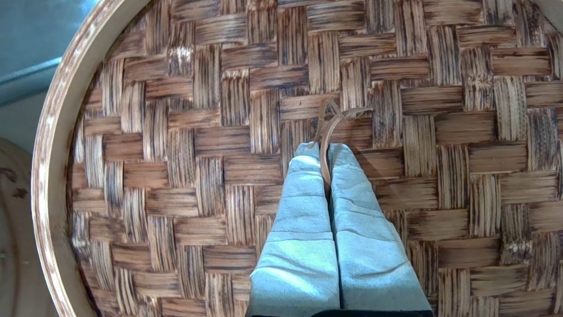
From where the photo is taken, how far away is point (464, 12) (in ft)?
0.497

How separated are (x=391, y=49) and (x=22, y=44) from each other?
0.349 meters

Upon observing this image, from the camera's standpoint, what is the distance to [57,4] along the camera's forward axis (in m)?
0.324

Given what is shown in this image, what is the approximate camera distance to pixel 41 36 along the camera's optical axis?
32.5 centimetres

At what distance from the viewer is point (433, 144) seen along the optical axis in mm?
158

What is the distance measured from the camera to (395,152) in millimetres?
159

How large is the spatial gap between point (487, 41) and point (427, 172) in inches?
2.68

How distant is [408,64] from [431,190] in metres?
0.063

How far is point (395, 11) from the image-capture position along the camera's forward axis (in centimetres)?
16.0

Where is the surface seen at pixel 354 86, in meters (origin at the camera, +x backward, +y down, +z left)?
(-0.164, -0.036, -0.037)

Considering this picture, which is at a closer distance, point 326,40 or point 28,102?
point 326,40

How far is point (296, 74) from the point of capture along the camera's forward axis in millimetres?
167

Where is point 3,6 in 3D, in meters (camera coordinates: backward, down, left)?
(-0.327, -0.146, 0.267)

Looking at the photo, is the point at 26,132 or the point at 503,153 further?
the point at 26,132

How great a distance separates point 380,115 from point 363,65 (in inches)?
1.05

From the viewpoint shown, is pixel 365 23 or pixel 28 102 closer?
pixel 365 23

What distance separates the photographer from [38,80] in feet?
1.049

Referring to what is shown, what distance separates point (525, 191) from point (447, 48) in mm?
78

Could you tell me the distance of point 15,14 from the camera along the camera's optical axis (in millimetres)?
326

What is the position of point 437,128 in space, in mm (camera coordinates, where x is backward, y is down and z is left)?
(-158, -15, -77)
